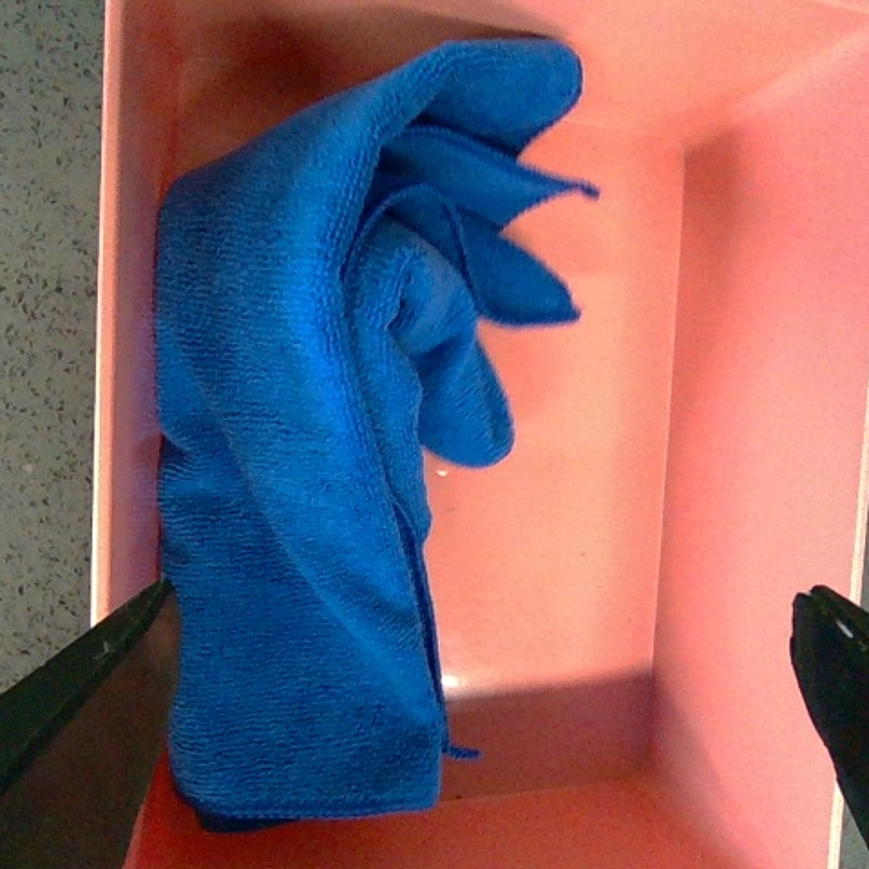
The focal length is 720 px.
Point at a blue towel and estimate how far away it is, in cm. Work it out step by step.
Pixel: (290, 455)
Opposite edges: (376, 80), (376, 813)
Apparent size = 813 − 80 = 733 px
Physical size ≈ 24.8 cm
Depth = focal length × physical size ÷ apparent size = 720 × 24.8 ÷ 733 = 24.4 cm
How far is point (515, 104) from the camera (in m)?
0.256
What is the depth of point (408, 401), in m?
0.235
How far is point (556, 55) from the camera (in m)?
0.249
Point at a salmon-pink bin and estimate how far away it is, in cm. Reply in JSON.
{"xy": [759, 362], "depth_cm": 28.8}
